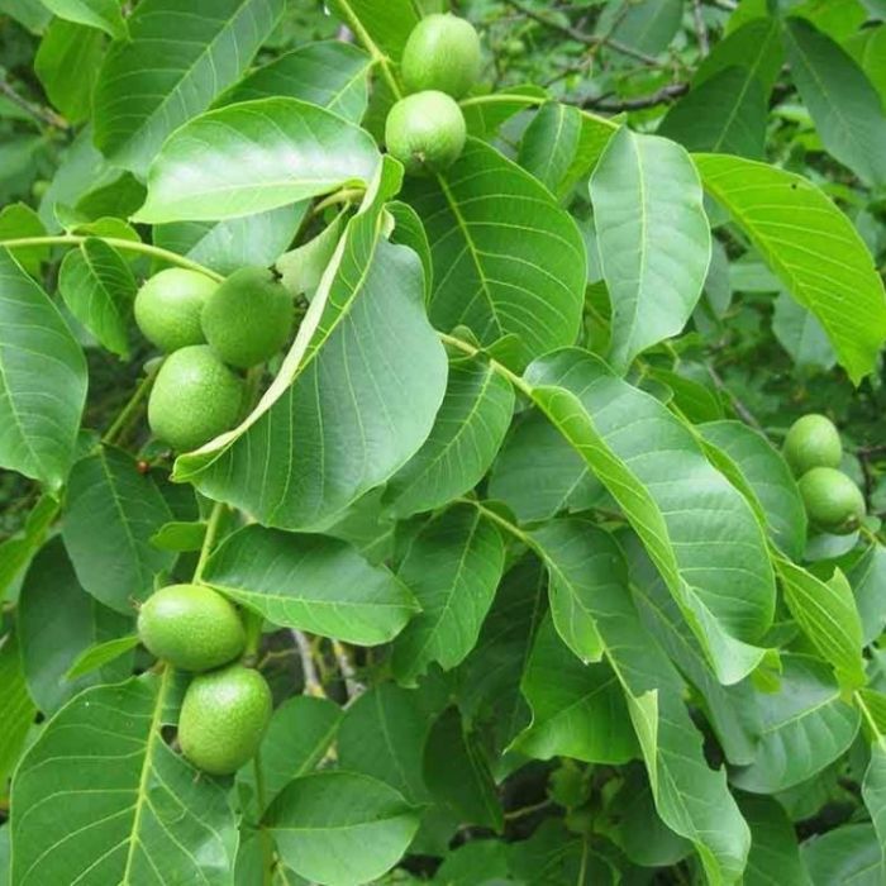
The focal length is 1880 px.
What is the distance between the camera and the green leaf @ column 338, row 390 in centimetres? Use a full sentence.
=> Looking through the camera, the green leaf @ column 338, row 390 is about 73.2 centimetres away.
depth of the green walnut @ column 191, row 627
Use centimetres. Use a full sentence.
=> The green walnut @ column 191, row 627 appears at a camera distance of 75.1 centimetres.
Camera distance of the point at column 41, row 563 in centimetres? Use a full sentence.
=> The distance between the camera and the point at column 41, row 563 comes out to 89.6 centimetres.
